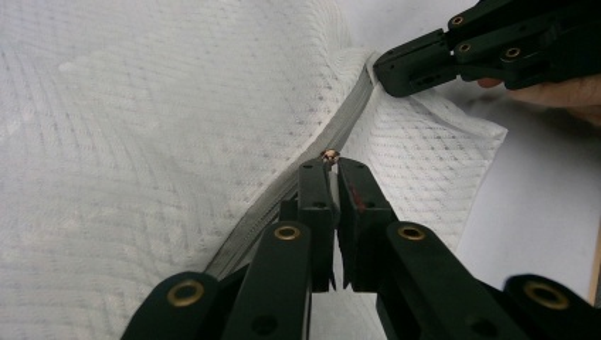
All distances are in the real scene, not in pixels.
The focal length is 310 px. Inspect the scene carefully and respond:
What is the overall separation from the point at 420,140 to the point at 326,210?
0.387 ft

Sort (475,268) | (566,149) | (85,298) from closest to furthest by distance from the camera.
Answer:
(85,298) < (475,268) < (566,149)

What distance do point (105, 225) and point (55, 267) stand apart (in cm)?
2.9

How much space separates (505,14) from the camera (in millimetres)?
149

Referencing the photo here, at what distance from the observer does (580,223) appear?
18.4cm

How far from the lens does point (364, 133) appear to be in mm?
177

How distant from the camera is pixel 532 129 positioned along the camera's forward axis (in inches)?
8.19

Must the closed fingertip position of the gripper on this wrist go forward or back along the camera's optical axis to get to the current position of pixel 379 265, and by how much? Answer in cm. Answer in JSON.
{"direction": "back", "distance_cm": 3.9}

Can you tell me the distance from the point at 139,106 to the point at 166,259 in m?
0.10

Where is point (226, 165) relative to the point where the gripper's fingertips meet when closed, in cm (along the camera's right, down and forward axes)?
(-4.2, -1.0, 2.0)

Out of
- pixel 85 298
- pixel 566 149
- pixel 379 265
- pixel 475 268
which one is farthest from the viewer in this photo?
pixel 566 149

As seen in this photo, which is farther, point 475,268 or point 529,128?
point 529,128

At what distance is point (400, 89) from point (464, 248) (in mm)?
94

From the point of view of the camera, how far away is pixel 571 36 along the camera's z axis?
0.395 ft

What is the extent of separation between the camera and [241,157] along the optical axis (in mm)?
134

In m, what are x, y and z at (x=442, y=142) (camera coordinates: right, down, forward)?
(0.079, -0.016, 0.172)

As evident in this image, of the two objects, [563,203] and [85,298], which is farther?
[563,203]

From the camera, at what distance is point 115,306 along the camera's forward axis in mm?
98

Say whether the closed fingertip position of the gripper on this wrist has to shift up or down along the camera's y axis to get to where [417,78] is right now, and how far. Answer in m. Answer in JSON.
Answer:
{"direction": "up", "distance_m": 0.057}

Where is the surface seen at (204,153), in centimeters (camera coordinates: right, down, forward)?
(-4.4, -0.8, 14.2)

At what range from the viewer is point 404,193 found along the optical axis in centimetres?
16.7

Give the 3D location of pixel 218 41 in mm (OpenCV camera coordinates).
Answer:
(-49, -77, 183)

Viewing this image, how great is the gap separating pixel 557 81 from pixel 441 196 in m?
0.07

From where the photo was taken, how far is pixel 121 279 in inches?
3.95

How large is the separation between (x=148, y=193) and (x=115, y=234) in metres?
0.02

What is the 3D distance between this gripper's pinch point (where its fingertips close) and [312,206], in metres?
0.04
